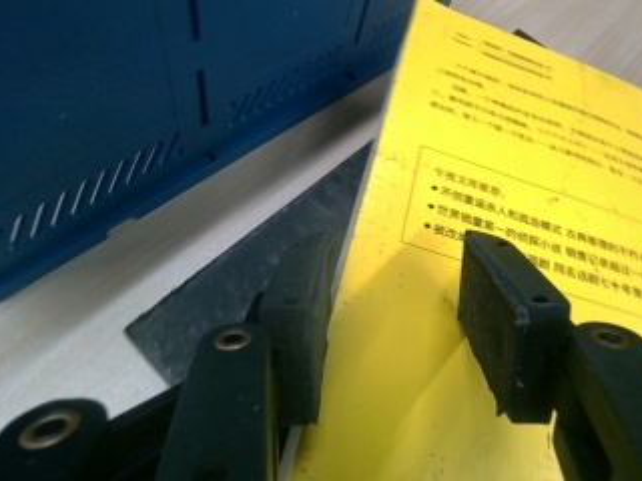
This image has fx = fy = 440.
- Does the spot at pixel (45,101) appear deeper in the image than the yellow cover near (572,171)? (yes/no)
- No.
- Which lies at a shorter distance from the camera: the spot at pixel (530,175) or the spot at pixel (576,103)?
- The spot at pixel (530,175).
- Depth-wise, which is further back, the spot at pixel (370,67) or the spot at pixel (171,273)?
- The spot at pixel (370,67).
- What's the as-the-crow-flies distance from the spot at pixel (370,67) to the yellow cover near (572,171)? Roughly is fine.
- 12 centimetres.
